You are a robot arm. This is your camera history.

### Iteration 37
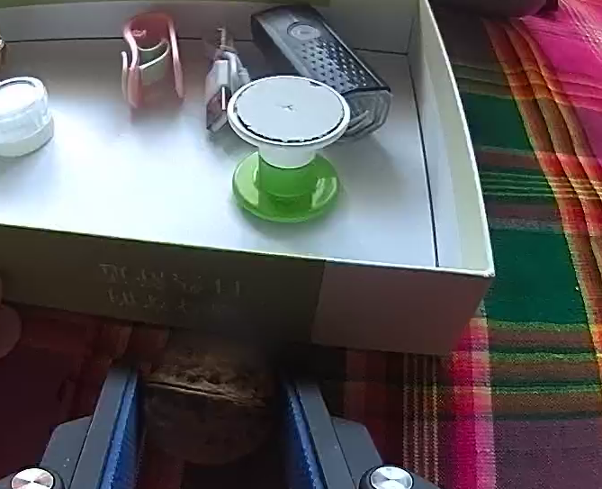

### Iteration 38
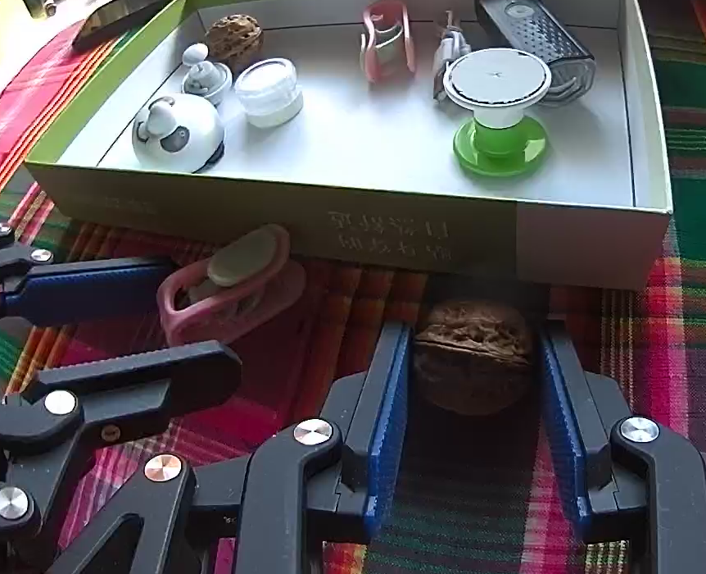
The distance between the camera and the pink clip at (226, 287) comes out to 140 mm.
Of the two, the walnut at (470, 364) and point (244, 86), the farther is point (244, 86).
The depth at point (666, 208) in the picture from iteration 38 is 97 mm.
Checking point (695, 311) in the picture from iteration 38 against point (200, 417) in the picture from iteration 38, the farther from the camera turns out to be point (200, 417) in the picture from iteration 38.
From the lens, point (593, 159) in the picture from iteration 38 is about 152 mm away.
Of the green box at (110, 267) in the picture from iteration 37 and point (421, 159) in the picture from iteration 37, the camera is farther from point (421, 159) in the picture from iteration 37.
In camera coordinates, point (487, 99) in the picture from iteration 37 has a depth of 218 mm.
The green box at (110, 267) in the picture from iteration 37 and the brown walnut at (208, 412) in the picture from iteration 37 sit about 39 mm from each other.
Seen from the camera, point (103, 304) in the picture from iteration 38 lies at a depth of 145 mm.
